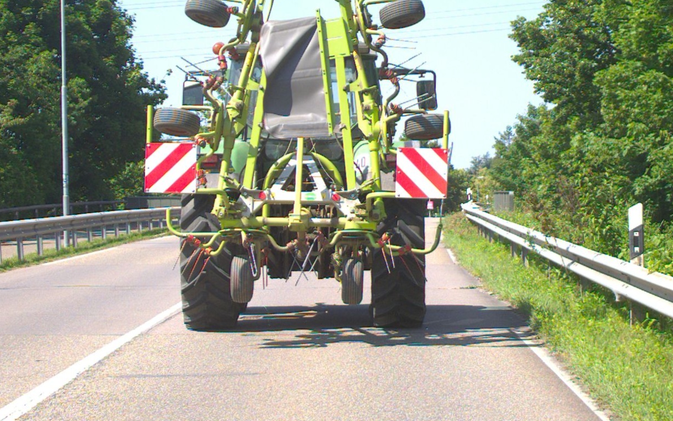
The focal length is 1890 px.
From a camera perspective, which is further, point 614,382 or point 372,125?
point 372,125

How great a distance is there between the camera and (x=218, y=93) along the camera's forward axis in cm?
1579

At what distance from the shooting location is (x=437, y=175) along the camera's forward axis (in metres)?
15.1

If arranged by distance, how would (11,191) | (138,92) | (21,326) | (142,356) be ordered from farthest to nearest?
(138,92) > (11,191) > (21,326) > (142,356)

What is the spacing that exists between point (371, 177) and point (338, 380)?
273 centimetres

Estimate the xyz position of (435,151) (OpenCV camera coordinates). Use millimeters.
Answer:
(906, -540, 17274)

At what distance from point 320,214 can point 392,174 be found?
0.75 m

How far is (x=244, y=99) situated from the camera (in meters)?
15.9

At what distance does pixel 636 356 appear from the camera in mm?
13664

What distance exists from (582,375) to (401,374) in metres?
1.36

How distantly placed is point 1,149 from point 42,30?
10.4 meters

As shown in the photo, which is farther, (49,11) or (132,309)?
(49,11)

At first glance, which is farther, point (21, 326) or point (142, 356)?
point (21, 326)

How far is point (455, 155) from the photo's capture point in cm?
1531

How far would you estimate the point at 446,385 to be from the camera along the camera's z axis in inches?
530

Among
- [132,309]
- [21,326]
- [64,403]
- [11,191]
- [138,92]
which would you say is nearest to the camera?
[64,403]

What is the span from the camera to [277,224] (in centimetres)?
1591

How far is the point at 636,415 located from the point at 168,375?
4.20m

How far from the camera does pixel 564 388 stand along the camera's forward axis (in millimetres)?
13252

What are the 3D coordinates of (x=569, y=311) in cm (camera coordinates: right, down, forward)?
(225, 97, 1828)

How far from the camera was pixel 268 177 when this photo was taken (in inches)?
644

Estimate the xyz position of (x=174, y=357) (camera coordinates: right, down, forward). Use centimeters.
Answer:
(-134, 121, 1564)

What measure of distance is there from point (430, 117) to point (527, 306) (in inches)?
212
